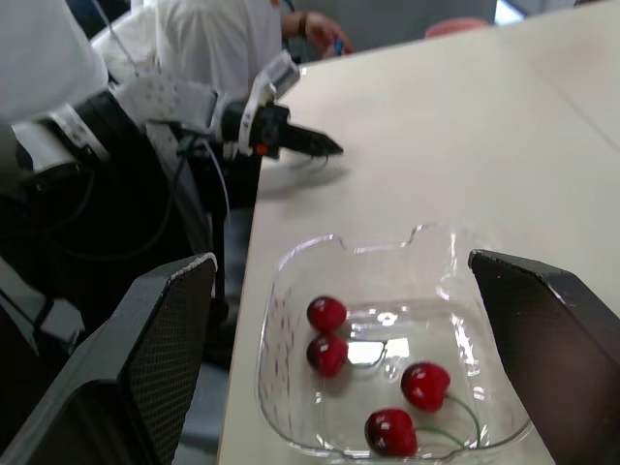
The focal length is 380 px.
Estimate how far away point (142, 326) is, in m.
0.062
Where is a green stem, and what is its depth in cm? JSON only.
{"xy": [449, 396], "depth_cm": 26.1}
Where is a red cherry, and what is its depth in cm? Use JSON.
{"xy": [390, 431], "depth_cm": 23.1}
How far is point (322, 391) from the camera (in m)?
0.283
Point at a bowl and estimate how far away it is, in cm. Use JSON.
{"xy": [410, 294], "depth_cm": 32.0}
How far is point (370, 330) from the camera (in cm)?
30.9
